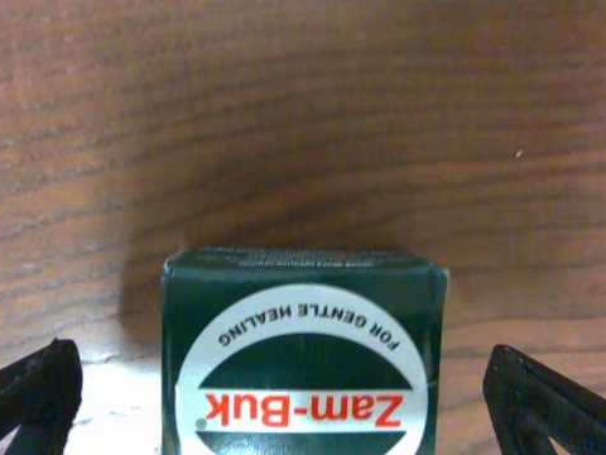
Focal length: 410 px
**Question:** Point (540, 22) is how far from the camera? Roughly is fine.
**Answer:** 11 centimetres.

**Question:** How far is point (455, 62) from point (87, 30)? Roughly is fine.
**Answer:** 10 centimetres.

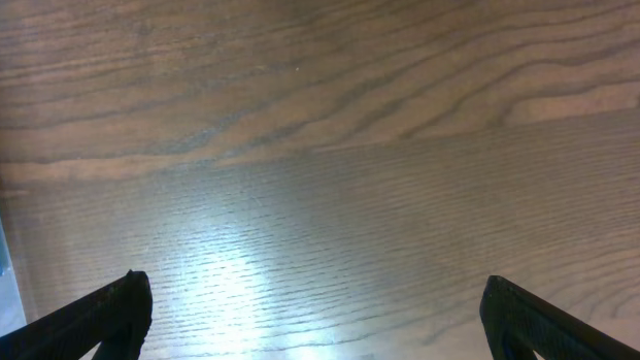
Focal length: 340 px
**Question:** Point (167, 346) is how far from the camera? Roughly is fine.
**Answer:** 28 centimetres.

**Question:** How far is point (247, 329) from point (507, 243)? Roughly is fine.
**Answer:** 22 centimetres.

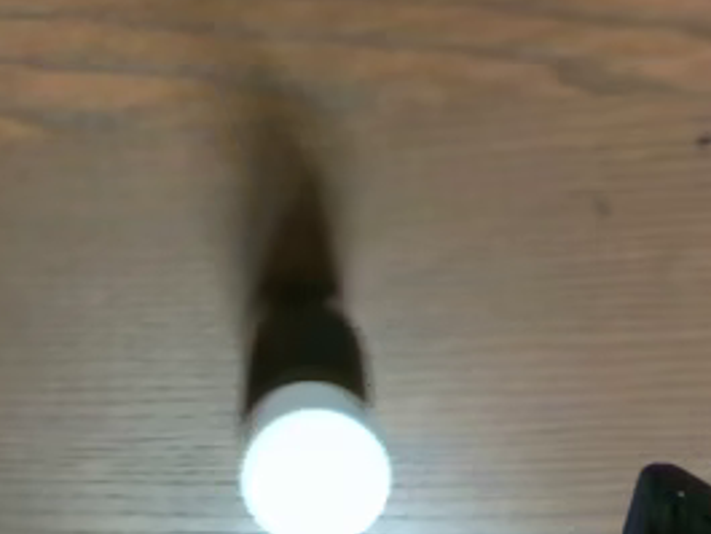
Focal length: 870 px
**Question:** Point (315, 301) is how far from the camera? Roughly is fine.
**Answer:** 29 centimetres.

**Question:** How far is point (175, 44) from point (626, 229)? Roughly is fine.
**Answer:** 16 centimetres.

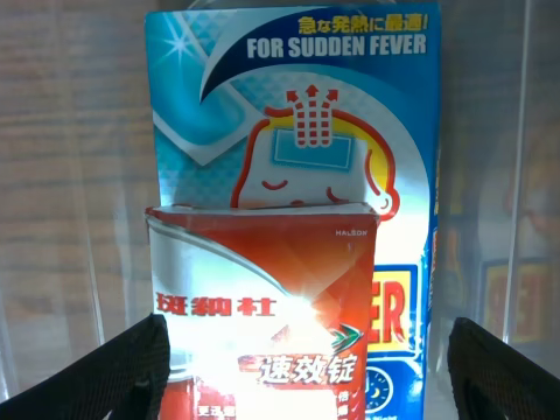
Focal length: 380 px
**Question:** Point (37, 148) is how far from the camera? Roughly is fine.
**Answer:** 17 centimetres.

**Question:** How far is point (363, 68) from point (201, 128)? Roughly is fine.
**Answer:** 6 centimetres.

